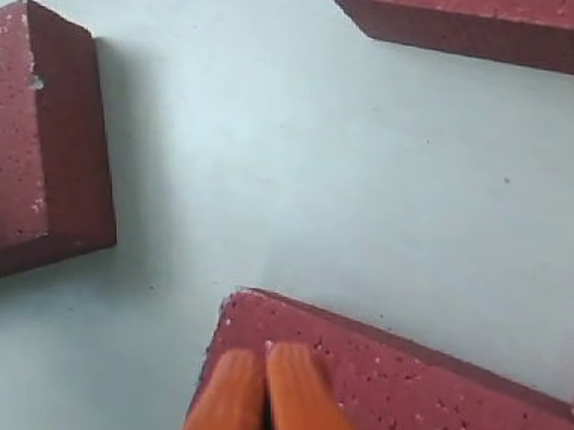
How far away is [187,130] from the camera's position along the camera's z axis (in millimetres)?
362

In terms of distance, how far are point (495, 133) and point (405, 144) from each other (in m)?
0.04

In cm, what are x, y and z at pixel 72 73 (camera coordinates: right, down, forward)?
(-10.7, -7.0, 36.5)

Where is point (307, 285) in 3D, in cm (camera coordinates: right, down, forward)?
(0.9, 3.1, 32.3)

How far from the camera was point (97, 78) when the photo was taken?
1.275ft

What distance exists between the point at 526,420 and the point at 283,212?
14.2 centimetres

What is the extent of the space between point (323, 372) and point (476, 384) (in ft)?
0.17

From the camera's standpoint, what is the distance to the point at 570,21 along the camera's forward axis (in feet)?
0.81

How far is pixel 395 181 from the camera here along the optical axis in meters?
0.31

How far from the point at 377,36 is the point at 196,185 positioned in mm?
110

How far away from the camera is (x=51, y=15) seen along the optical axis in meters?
0.36

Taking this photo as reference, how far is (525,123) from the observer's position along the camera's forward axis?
0.29 meters

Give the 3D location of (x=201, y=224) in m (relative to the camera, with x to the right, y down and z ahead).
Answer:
(-0.041, 0.005, 0.351)

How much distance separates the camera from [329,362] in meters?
0.26

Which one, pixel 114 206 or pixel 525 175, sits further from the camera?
pixel 114 206

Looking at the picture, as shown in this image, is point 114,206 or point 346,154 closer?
point 346,154

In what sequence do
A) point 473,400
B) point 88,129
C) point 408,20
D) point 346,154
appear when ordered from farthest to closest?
1. point 88,129
2. point 346,154
3. point 408,20
4. point 473,400

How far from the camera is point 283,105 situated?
1.118 feet

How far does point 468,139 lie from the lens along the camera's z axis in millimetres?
302

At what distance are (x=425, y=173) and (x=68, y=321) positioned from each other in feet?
0.65

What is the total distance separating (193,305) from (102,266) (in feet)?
0.19

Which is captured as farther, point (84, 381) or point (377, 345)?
point (84, 381)

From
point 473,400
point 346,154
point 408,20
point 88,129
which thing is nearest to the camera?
point 473,400
